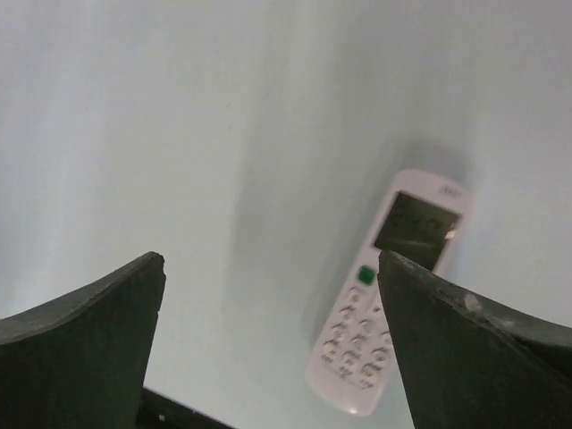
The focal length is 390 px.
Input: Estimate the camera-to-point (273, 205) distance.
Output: 10.9 inches
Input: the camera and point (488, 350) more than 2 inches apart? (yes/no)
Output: yes
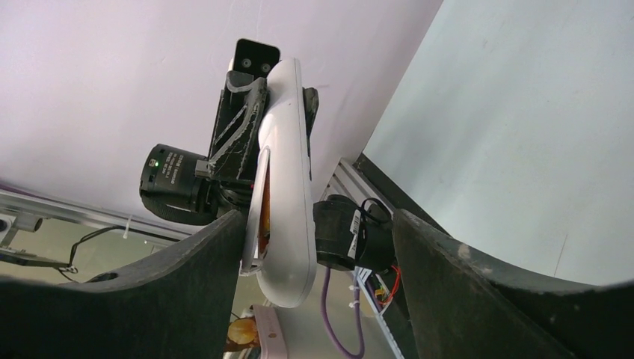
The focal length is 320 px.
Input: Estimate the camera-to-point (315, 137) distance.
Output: 28.0 inches
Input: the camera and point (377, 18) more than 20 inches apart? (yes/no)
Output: yes
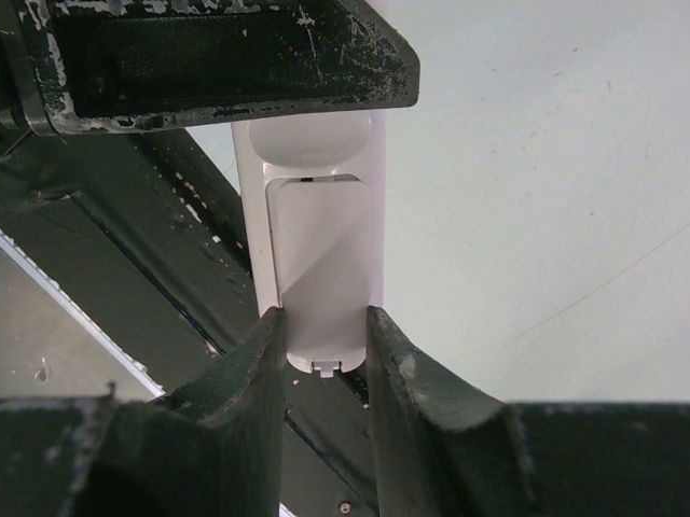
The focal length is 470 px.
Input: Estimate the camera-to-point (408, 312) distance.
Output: 14.1 inches
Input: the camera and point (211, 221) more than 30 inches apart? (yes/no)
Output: no
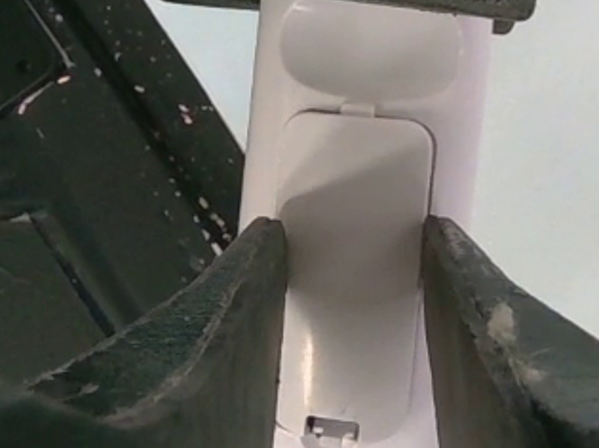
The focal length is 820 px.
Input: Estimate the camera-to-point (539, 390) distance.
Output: 2.9 inches
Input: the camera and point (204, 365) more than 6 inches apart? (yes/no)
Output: no
